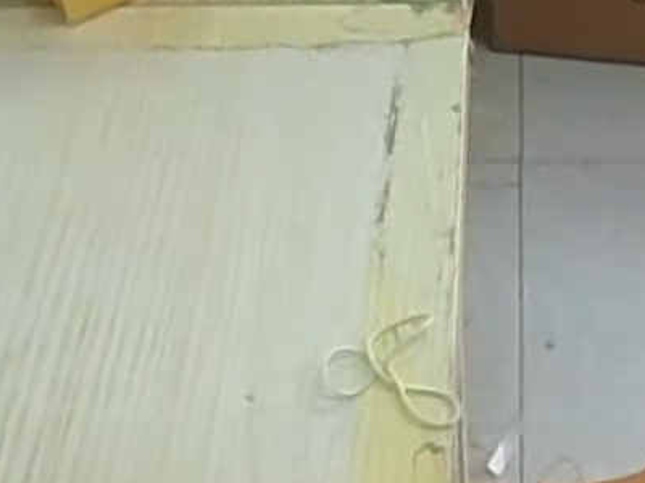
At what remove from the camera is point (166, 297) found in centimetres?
35.7

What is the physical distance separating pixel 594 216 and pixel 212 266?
953 millimetres

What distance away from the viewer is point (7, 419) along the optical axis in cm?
33.7

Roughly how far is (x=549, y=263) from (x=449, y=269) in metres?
0.889

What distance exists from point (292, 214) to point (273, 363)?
5.6cm

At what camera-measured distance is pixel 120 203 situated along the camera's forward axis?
0.384 metres

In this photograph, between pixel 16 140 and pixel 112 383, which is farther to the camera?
pixel 16 140

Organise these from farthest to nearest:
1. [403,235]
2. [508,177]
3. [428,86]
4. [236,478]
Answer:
[508,177] → [428,86] → [403,235] → [236,478]

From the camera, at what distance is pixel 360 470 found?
1.020ft

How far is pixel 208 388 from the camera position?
334mm

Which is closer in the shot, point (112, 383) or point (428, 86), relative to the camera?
point (112, 383)

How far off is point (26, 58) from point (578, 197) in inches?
36.74

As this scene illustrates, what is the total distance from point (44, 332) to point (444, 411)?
0.124 metres

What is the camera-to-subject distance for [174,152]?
394 millimetres

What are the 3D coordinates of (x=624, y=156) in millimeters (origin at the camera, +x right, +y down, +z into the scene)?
(360, -101, 1299)

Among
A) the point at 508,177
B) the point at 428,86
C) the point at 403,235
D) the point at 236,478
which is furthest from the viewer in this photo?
the point at 508,177

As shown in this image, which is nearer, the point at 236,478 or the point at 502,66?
the point at 236,478

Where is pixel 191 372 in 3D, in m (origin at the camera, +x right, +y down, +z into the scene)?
(-0.037, 0.038, 0.338)

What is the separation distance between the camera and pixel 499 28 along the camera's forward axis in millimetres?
1366

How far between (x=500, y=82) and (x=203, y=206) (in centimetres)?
104.9

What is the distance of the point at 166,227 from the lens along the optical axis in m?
0.375

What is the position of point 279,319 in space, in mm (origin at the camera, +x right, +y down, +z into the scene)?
(-12, 24, 345)

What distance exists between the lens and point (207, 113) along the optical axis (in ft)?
1.319
